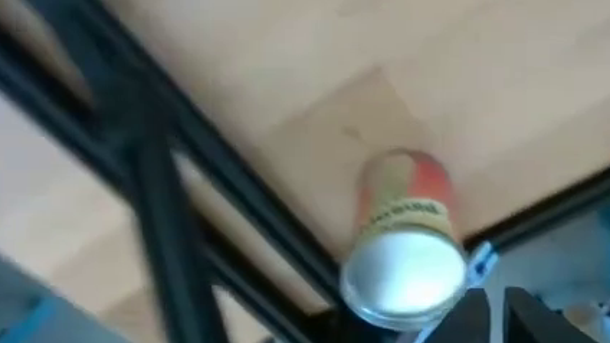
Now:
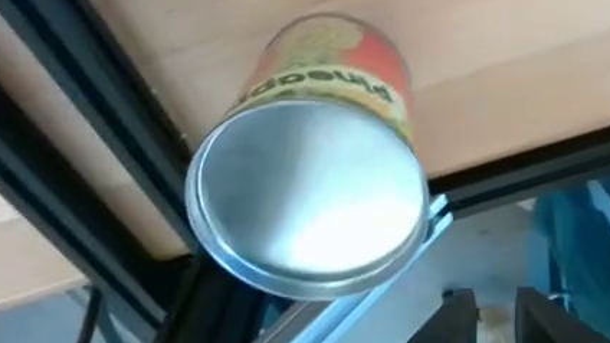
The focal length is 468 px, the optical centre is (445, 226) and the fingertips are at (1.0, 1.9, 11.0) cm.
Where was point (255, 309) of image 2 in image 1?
[378, 340]
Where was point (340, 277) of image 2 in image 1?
[424, 314]
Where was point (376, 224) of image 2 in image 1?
[437, 282]
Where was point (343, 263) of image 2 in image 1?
[423, 306]
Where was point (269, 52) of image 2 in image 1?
[365, 191]
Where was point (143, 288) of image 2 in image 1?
[307, 339]
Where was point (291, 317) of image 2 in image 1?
out of view
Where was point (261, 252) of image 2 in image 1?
[380, 307]
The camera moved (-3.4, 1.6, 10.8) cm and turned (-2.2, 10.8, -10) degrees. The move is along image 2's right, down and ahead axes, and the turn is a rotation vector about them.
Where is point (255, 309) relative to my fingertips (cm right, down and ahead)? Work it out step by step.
In image 1: (378, 340)
Lens distortion: small, but the parallax is too slight for a reliable depth
Estimated depth ≈ 21.3 cm
Right of the camera = (x − centre x) × depth ÷ focal length = (255 − 445) × 21.3 ÷ 468 = -8.6 cm
Down from the camera = (y − centre y) × depth ÷ focal length = (309 − 226) × 21.3 ÷ 468 = 3.8 cm
From the fingertips = (right, down, depth) − fingertips = (-8.6, 3.8, 21.3) − (1.0, 1.9, 11.0) = (-9.6, 1.9, 10.3) cm
Between the fingers? no
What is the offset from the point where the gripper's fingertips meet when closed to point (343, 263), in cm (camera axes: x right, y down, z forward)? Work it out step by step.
In image 1: (423, 306)
Lens distortion: small, but the parallax is too slight for a reliable depth
Estimated depth ≈ 15.0 cm
Right of the camera = (x − centre x) × depth ÷ focal length = (343 − 445) × 15.0 ÷ 468 = -3.3 cm
Down from the camera = (y − centre y) × depth ÷ focal length = (263 − 226) × 15.0 ÷ 468 = 1.2 cm
From the fingertips = (right, down, depth) − fingertips = (-3.3, 1.2, 15.0) − (1.0, 1.9, 11.0) = (-4.3, -0.7, 4.0) cm
Between the fingers? no
